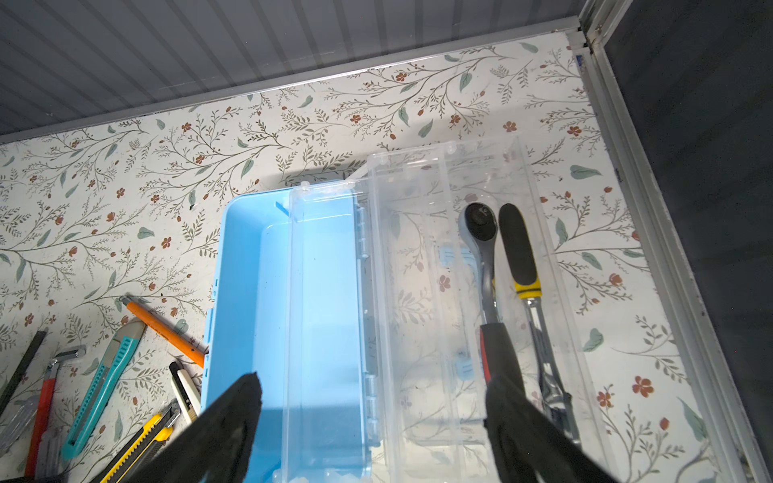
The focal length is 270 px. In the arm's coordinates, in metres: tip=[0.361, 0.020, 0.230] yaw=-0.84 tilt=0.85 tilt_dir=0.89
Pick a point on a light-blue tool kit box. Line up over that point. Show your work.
Light-blue tool kit box: pixel (344, 312)
Where the gripper would land: (405, 360)
Error right in the image: about -0.068 m
Error up in the image: about 0.049 m
Image right, in the arm's axes = (cos(yaw), sin(yaw)) = (cos(-0.84), sin(-0.84)) = (0.667, -0.745)
Image up, in the arm's axes = (-sin(yaw), cos(yaw)) = (0.745, 0.667)
Move = error right * image right + error up * image up = -0.068 * (0.667, -0.745) + 0.049 * (0.745, 0.667) = (-0.009, 0.083) m
Target = tip + move = (0.361, 0.020) + (-0.009, 0.083) = (0.352, 0.103) m
Length of the move = sqrt((-0.009)^2 + 0.083^2) = 0.083 m
Lined up already (within 0.02 m)? 0.083 >= 0.02, so no
